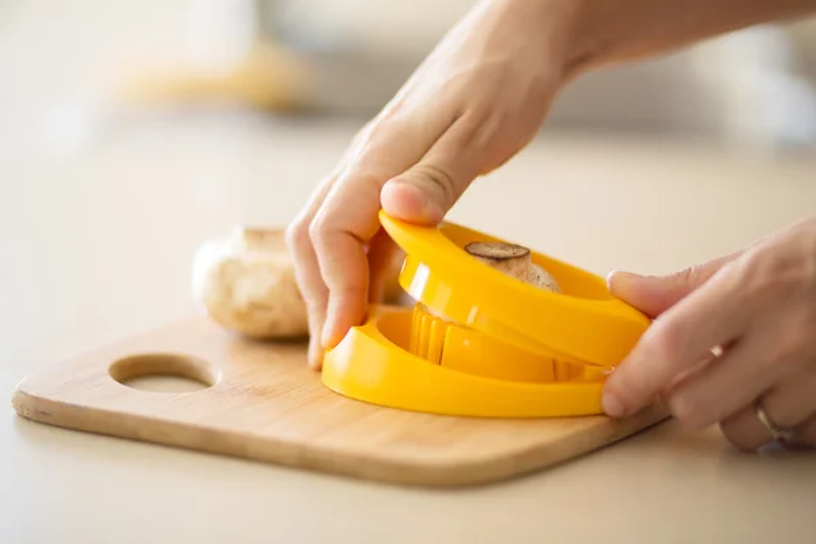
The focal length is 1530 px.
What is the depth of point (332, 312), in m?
0.687
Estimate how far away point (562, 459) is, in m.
0.601
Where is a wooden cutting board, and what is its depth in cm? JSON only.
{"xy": [291, 411], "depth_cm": 62.6}
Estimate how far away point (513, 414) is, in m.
0.621
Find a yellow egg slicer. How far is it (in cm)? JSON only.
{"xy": [483, 335], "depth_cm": 63.7}
